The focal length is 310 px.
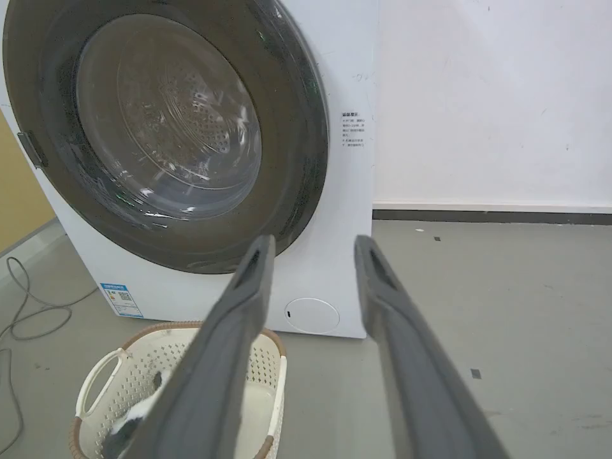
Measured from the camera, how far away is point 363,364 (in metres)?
0.650

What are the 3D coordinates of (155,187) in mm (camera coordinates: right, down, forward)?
(-279, -77, 578)

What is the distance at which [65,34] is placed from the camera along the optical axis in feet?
1.322

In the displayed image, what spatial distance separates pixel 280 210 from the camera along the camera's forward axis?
46.6 cm

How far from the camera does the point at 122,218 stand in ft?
1.806

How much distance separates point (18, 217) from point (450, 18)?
142.5cm

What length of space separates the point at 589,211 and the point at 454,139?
0.488 meters

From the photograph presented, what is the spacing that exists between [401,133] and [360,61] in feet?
1.889

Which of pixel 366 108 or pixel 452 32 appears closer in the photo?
pixel 366 108

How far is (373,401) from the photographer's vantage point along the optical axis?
1.916 ft

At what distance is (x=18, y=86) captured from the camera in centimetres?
44.0

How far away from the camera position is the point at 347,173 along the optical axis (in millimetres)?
457

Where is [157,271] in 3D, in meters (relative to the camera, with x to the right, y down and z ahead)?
(-0.309, 0.087, 0.651)

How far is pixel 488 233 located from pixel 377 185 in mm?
381

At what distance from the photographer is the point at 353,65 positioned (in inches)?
14.89

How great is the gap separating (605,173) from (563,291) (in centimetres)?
40.8

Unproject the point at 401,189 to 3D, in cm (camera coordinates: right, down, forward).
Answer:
(30.7, -12.8, 100.2)

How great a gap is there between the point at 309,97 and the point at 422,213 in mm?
780

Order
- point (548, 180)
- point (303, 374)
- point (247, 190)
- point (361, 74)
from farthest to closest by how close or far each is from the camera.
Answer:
point (548, 180), point (303, 374), point (247, 190), point (361, 74)

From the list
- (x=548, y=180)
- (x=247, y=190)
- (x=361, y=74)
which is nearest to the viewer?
(x=361, y=74)

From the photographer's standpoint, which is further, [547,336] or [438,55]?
[438,55]

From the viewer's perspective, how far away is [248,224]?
502 millimetres

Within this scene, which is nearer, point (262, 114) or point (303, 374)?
point (262, 114)
